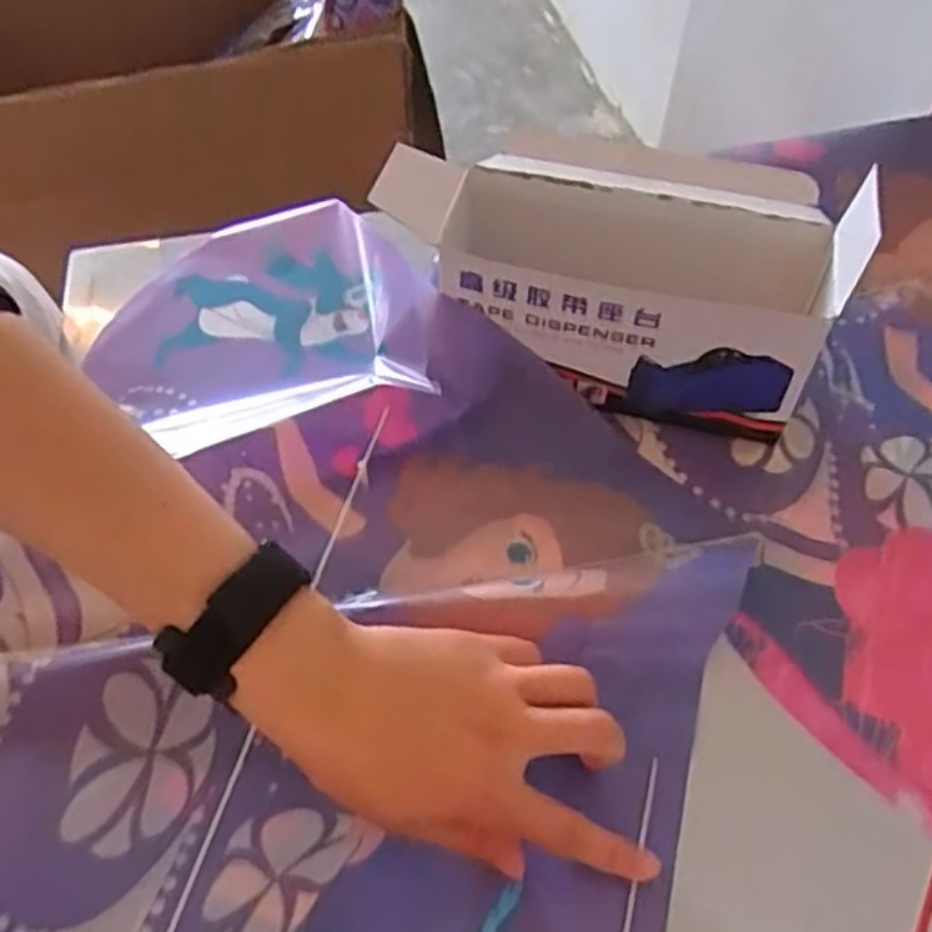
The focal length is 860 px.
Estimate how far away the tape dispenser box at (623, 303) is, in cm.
50.4
